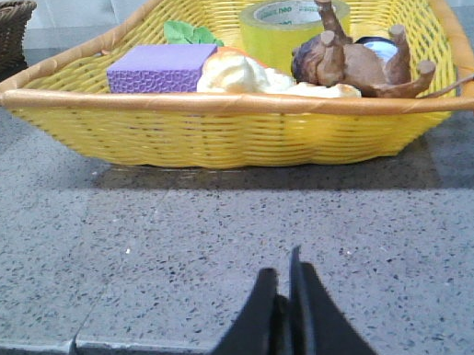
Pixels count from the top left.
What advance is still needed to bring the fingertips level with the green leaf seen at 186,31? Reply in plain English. In the gripper's forward direction, the gap from the tips to the green leaf seen at 186,31 measures 32.5 centimeters.
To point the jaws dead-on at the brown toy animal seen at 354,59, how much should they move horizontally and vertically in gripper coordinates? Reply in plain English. The sideways and vertical offset from the gripper's axis to the brown toy animal seen at 354,59 is 4.2 centimeters to the right and 4.1 centimeters up.
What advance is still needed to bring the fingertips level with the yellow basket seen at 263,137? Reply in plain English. In the gripper's forward direction, the gap from the tips to the yellow basket seen at 263,137 measures 15.6 centimeters.
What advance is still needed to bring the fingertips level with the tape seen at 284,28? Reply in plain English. In the gripper's forward direction, the gap from the tips to the tape seen at 284,28 measures 34.2 centimeters.
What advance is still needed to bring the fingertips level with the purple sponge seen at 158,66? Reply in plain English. In the gripper's forward direction, the gap from the tips to the purple sponge seen at 158,66 measures 19.0 centimeters.
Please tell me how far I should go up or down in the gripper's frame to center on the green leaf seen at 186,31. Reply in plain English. In the gripper's own frame, the vertical correction needed to align with the green leaf seen at 186,31 is 5.0 centimeters up.
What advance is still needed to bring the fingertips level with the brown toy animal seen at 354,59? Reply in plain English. In the gripper's forward direction, the gap from the tips to the brown toy animal seen at 354,59 measures 19.0 centimeters.
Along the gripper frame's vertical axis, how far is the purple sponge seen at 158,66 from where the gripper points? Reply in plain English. The TCP, moving up or down in the tool frame to center on the purple sponge seen at 158,66, needs to go 3.6 centimeters up.
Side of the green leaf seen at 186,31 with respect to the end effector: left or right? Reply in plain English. Compared with the jaws, the green leaf seen at 186,31 is off to the left.
